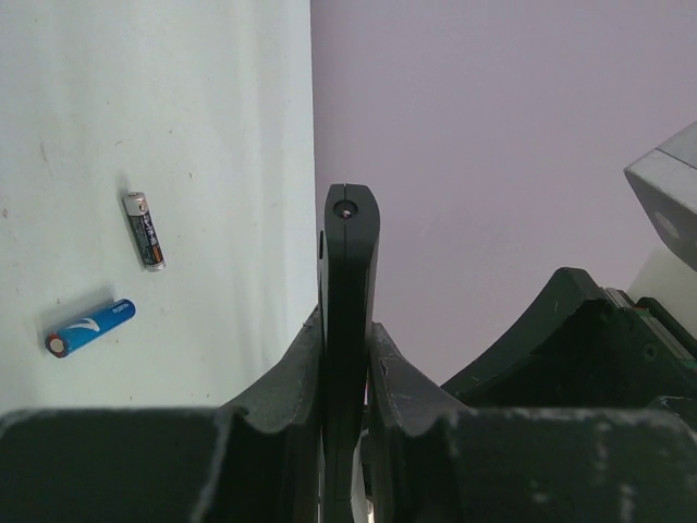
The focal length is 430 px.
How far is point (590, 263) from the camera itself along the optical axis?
2.245 ft

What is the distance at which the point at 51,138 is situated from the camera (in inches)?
6.59

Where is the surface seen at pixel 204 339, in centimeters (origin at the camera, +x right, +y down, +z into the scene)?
(-10.5, 5.3, 30.2)

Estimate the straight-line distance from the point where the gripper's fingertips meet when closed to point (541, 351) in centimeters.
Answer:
7.4

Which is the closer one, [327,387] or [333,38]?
[327,387]

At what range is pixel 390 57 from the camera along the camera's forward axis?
25.65 inches

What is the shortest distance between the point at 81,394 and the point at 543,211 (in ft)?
2.176

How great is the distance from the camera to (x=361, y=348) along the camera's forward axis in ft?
0.340

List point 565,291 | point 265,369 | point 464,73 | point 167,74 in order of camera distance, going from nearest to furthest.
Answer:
point 565,291 → point 167,74 → point 265,369 → point 464,73

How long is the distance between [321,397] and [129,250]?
0.521ft

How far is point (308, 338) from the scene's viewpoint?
12.7cm

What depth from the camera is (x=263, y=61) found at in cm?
40.6

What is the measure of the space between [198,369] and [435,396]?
9.71 inches

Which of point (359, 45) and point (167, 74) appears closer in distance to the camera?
point (167, 74)

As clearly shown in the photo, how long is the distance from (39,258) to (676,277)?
0.761 feet

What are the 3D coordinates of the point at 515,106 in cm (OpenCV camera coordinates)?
(24.9, -24.2, 64.4)

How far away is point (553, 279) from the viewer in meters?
0.163

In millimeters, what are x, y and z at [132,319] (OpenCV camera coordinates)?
(-115, 29, 220)

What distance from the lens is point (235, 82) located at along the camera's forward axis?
0.343m

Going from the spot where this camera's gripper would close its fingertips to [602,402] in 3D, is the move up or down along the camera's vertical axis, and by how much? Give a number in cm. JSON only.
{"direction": "down", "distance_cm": 3.0}

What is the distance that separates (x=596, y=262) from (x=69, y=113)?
2.373 ft

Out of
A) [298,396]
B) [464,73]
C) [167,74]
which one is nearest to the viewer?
[298,396]

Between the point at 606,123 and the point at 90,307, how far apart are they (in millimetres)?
702

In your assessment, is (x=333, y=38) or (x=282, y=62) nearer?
(x=282, y=62)

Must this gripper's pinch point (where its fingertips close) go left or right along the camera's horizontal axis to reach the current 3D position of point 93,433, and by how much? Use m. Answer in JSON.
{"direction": "left", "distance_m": 0.018}

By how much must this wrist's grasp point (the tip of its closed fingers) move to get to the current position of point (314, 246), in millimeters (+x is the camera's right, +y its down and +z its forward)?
(-56, -46, 506)

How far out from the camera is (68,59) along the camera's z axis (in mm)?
174
